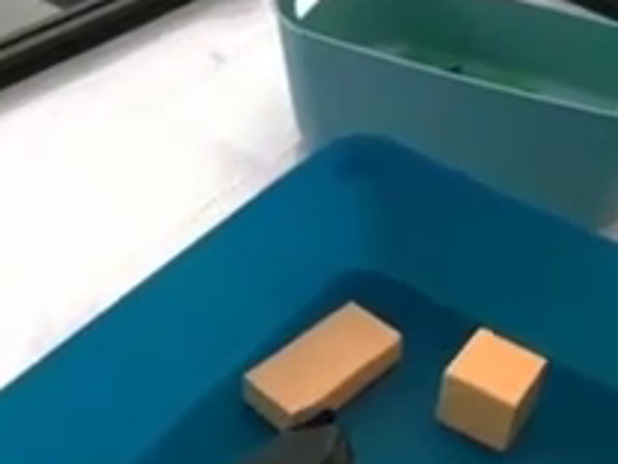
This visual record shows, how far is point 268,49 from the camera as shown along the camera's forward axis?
0.60 meters

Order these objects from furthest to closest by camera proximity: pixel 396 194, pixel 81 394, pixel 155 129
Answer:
pixel 155 129 → pixel 396 194 → pixel 81 394

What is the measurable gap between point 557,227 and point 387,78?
11.6 cm

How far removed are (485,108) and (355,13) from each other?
151 millimetres

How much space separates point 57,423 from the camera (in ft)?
1.10

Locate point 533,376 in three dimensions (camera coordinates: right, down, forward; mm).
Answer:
(86, 55, 359)

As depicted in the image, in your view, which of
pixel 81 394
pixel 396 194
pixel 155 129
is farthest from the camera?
pixel 155 129

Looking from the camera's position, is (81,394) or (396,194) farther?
(396,194)

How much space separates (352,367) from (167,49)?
0.28m

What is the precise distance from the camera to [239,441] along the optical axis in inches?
14.80

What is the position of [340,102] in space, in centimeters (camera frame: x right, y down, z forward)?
(1.7, -6.2, 47.4)

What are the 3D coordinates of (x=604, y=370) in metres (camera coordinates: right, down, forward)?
(0.126, 0.059, 0.395)

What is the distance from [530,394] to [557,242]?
64 millimetres

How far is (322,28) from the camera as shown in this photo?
21.62 inches

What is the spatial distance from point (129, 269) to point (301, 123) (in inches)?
4.78

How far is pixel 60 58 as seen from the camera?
58.1 cm

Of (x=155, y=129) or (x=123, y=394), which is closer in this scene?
(x=123, y=394)

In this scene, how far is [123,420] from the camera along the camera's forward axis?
0.36 m

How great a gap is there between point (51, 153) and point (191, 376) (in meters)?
0.18

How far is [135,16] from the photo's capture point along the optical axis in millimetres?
613

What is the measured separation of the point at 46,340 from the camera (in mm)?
416

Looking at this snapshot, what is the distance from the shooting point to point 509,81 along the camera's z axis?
1.872 feet

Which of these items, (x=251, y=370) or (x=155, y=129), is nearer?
(x=251, y=370)
